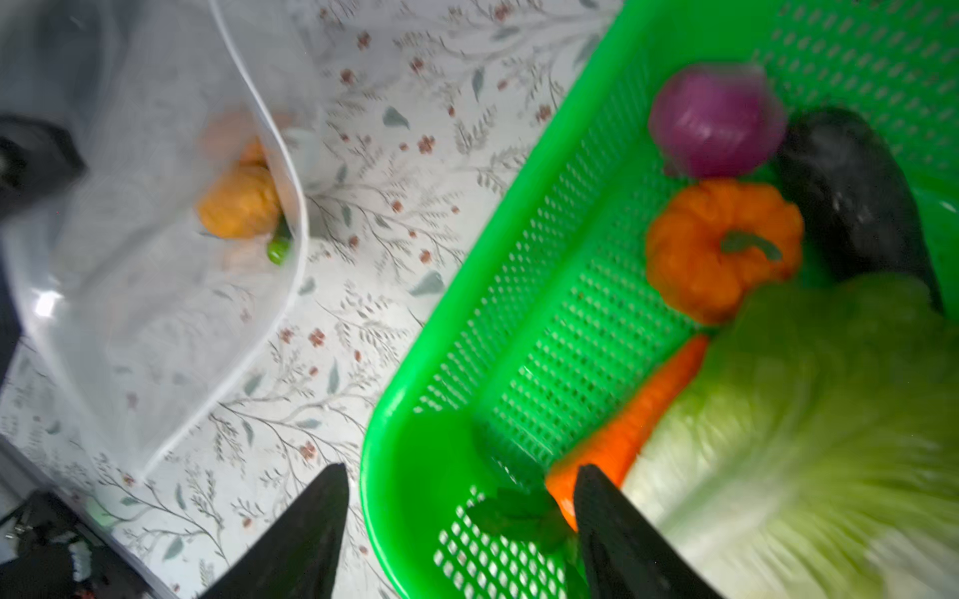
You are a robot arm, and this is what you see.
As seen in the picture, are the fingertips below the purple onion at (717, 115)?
yes
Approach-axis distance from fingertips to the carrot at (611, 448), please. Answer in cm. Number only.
8
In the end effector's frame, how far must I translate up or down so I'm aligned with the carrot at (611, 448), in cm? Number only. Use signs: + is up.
-8
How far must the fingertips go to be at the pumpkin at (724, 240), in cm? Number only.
19
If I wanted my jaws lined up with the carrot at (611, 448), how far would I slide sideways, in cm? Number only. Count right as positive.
+9
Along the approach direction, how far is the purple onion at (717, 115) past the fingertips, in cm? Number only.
14
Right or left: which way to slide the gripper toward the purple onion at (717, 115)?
right
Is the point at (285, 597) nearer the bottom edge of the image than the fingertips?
yes
